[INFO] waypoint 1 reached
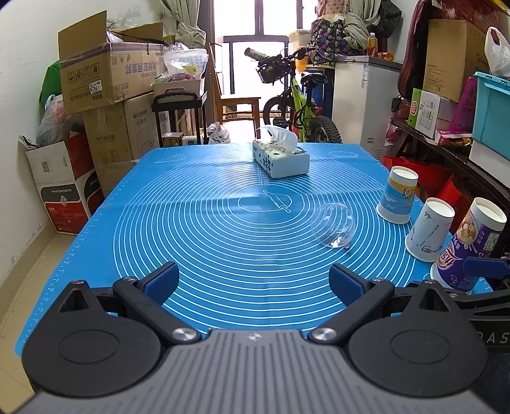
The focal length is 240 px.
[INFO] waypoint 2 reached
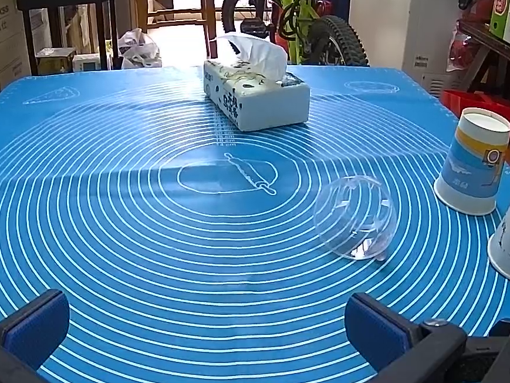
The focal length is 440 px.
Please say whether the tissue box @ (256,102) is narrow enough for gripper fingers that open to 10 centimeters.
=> Yep.
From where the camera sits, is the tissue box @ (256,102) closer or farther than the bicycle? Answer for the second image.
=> closer
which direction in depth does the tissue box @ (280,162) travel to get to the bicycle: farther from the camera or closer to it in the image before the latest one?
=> farther
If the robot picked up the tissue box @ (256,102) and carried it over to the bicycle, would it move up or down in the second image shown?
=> up
